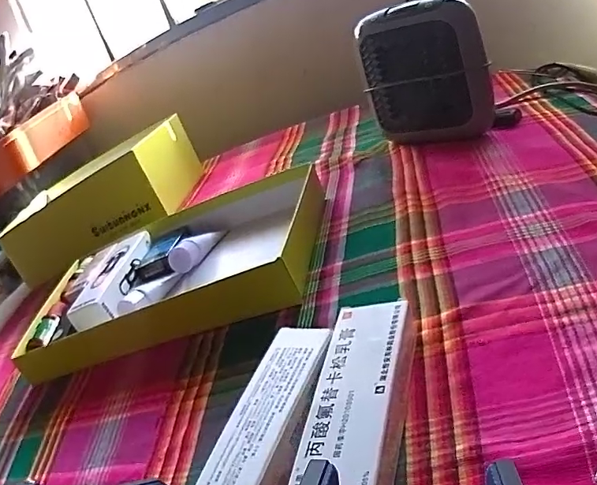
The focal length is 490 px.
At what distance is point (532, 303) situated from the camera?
0.216 m

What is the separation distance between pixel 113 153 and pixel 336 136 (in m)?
0.326

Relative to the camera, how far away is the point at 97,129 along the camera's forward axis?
87.0 cm

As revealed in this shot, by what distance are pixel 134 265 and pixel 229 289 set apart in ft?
0.530

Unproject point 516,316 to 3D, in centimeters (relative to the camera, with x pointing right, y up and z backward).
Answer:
(10.3, -3.3, -21.3)

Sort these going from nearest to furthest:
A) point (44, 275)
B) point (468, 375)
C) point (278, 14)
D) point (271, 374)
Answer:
point (468, 375) < point (271, 374) < point (44, 275) < point (278, 14)

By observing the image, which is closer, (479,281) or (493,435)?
(493,435)

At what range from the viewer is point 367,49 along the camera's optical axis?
0.420 metres

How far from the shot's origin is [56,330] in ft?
1.283

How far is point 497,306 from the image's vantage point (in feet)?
0.733

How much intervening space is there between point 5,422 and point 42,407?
0.201 ft

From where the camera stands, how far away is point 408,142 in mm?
449

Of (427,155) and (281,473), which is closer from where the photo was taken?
(281,473)

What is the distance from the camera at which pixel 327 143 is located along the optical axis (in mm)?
558

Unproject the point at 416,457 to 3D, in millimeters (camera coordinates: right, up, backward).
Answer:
(45, -84, -173)

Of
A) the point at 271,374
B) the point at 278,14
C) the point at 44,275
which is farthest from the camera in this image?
the point at 278,14

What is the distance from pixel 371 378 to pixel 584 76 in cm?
52.8

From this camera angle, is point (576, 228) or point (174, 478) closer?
point (174, 478)

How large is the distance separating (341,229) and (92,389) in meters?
0.220

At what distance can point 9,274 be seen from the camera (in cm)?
71.8

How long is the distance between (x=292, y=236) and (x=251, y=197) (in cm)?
12.9

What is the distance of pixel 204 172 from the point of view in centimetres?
67.2

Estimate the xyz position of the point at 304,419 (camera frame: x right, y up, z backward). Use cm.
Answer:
(0.1, -7.4, -19.7)
